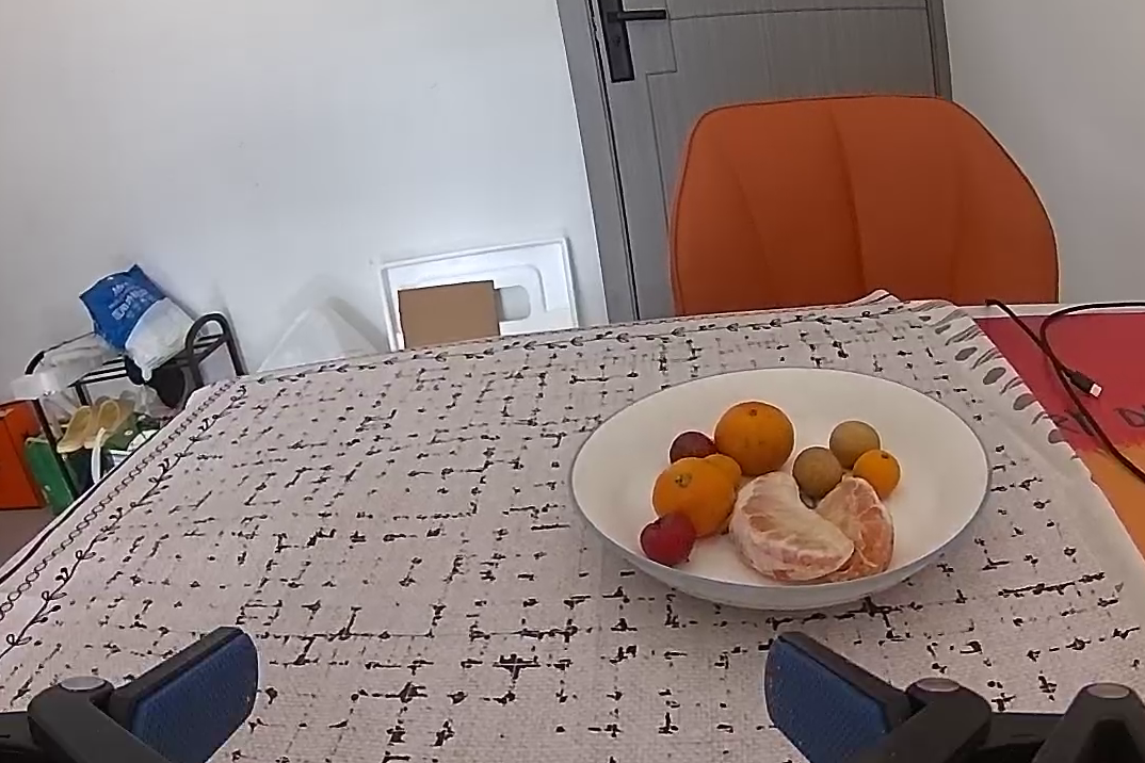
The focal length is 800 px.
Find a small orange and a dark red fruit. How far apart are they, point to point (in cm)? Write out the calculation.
Small orange: pixel (753, 431), depth: about 39.9 cm
Dark red fruit: pixel (671, 537), depth: about 34.7 cm
Offset in the image plane: about 7.3 cm
Depth offset = 39.9 - 34.7 = 5.2 cm
Straight-line distance = sqrt(offset in the image plane^2 + depth offset^2) = sqrt(7.3^2 + 5.2^2) = 9.0 cm
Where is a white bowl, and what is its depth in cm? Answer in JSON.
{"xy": [942, 459], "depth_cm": 35.4}
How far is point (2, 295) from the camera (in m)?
2.117
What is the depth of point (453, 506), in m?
0.450
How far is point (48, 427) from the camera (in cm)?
208.1
